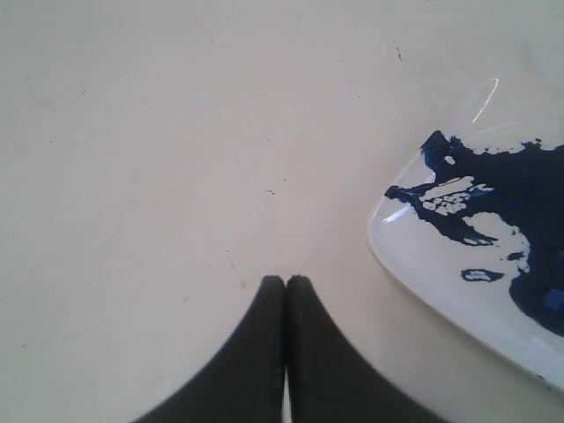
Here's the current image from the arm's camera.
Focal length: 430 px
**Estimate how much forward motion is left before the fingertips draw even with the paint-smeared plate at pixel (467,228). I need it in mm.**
154 millimetres

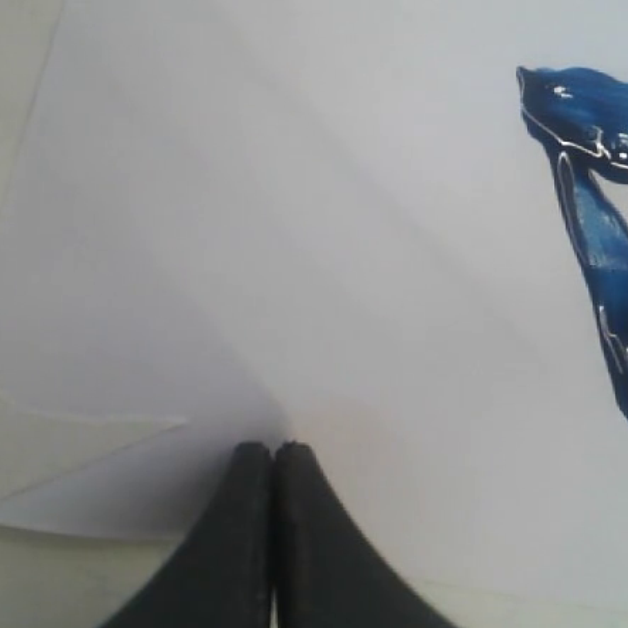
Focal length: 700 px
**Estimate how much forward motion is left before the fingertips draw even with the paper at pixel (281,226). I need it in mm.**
34 millimetres

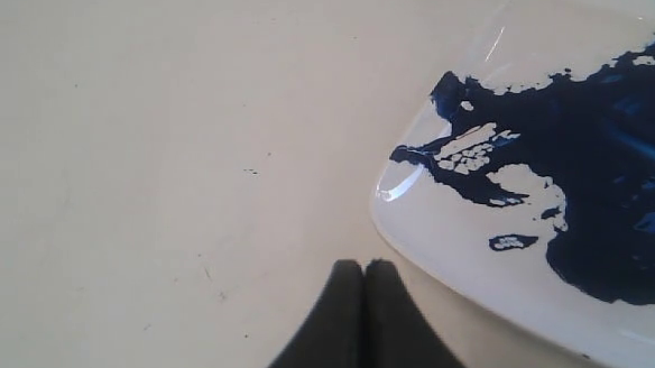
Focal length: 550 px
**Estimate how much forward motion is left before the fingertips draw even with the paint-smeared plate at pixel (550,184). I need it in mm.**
166 millimetres

